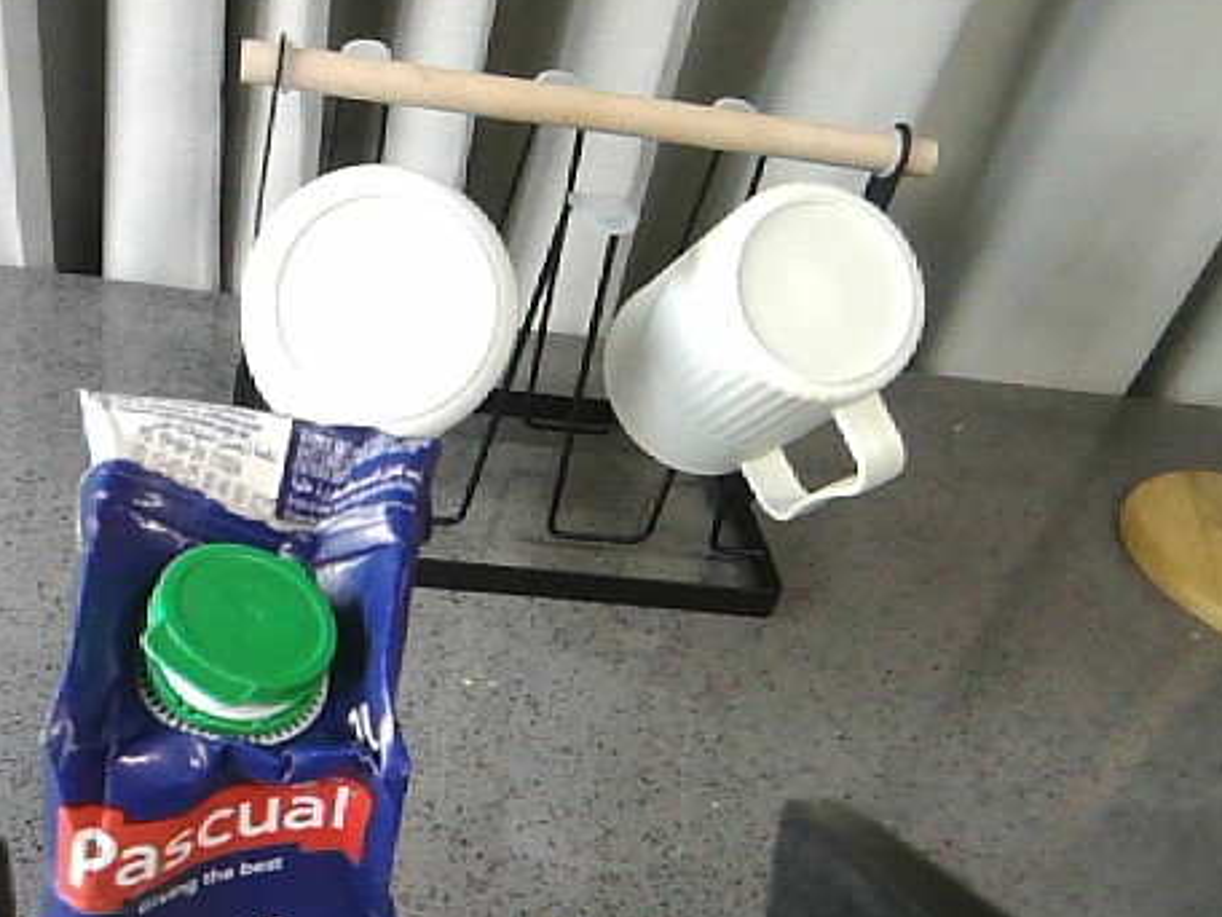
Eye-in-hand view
The cup at column 773, row 333 is at a depth of 16.7 inches.
The cup at column 773, row 333 is approximately 4.5 inches in width.
